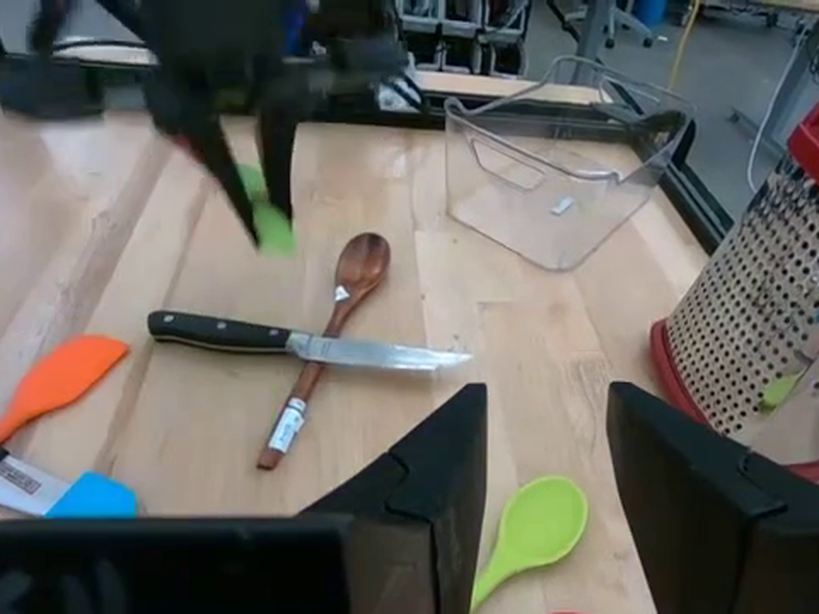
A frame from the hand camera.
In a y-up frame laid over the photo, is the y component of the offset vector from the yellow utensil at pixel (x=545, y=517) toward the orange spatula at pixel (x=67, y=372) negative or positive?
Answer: Positive
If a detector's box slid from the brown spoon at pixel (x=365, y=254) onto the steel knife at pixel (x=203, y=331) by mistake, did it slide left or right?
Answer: Left
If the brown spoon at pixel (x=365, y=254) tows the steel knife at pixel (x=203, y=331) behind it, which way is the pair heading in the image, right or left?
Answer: Right
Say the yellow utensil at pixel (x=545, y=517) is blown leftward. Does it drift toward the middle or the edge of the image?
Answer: The middle
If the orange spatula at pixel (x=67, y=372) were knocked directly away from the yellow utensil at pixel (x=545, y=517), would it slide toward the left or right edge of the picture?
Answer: Left
